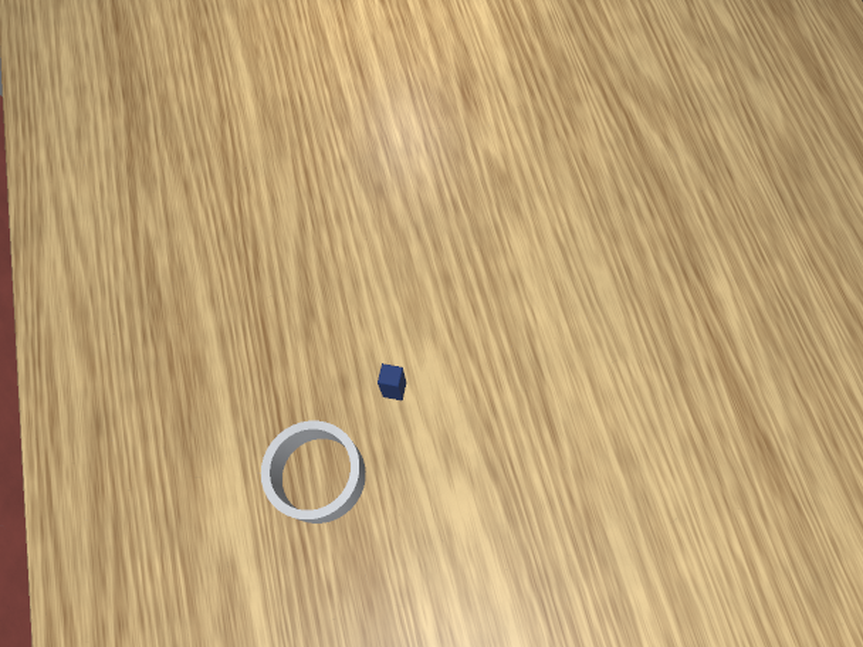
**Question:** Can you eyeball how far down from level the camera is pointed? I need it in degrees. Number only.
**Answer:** 69

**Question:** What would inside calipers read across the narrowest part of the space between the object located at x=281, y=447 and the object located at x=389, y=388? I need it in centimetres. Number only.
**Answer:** 5.6

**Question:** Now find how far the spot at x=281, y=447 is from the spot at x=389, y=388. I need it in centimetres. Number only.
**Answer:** 11.8

